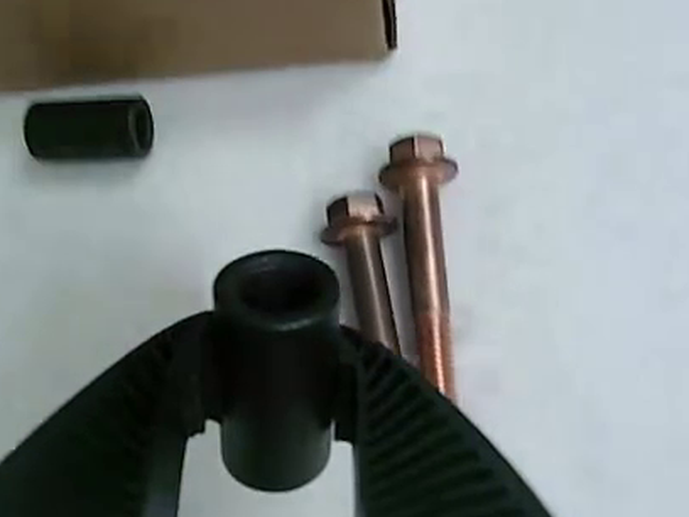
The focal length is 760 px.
Measured across, the sleeve comes to 2 cm.
The real-world distance between the tabletop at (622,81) and the sleeve at (276,402) is approximately 15 cm.
As for the tabletop and the sleeve, the farther away is the tabletop.
Judging from the image, the sleeve is about 4 cm long.
